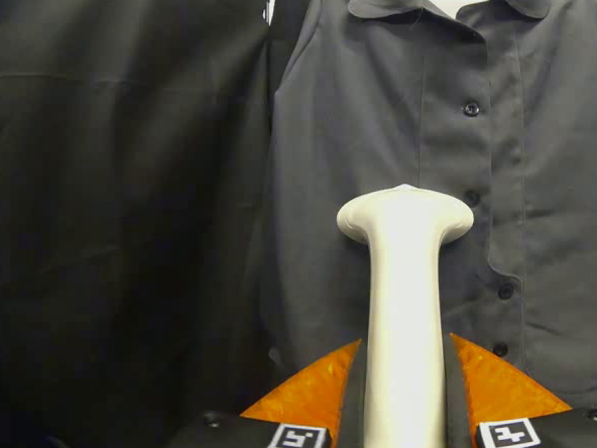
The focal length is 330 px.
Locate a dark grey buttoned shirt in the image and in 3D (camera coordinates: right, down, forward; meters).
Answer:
(458, 173), at (0.149, -0.056, 0.283)

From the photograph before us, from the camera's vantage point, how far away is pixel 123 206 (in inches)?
25.31

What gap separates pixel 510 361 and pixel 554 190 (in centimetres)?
20.9

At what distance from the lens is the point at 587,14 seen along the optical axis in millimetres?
207

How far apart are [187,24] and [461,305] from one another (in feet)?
3.353

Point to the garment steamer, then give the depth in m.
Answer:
[405, 314], 0.127 m

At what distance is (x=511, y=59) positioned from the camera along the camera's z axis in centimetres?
25.3

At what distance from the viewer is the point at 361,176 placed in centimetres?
31.7

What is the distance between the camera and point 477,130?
0.896ft

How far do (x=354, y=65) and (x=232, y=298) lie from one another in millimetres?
860

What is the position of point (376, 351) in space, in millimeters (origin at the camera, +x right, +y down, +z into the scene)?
(27, 57, 118)

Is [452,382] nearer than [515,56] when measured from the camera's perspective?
Yes

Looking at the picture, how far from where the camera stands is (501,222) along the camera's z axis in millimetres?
268

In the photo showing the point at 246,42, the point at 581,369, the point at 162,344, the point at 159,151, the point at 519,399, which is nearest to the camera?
the point at 519,399

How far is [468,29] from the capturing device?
0.256 metres

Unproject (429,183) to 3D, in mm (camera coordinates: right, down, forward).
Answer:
(123, -45, 295)

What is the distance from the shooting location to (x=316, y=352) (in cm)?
35.3

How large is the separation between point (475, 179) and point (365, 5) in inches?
10.94

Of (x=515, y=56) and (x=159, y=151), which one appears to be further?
(x=159, y=151)
